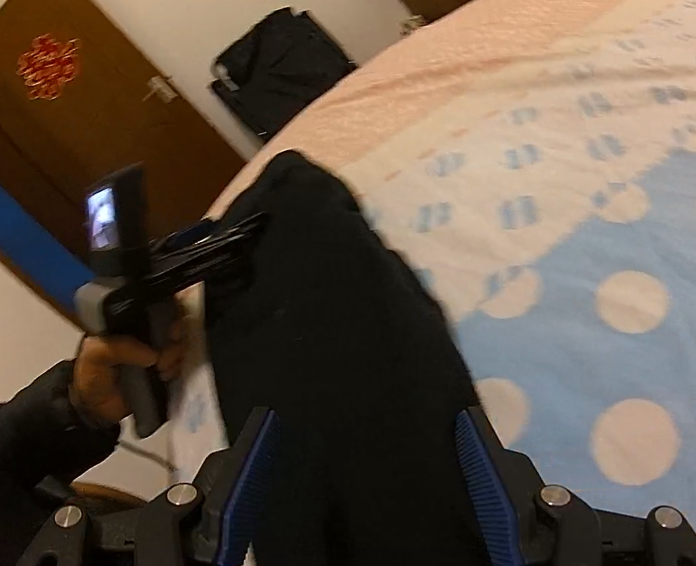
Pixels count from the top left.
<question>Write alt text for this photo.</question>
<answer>A hand holds a gripper device with a small lit screen beside dark fabric on a patterned bed, seen from another gripper's camera.</answer>
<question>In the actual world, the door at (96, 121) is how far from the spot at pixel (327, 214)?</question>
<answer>Around 186.9 centimeters.</answer>
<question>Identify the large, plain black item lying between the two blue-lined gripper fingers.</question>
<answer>It looks like a piece of black fabric, possibly a garment.</answer>
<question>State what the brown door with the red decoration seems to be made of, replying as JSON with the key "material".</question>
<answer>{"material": "wood"}</answer>
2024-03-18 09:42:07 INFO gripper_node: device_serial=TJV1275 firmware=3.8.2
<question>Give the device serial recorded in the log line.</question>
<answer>TJV1275</answer>
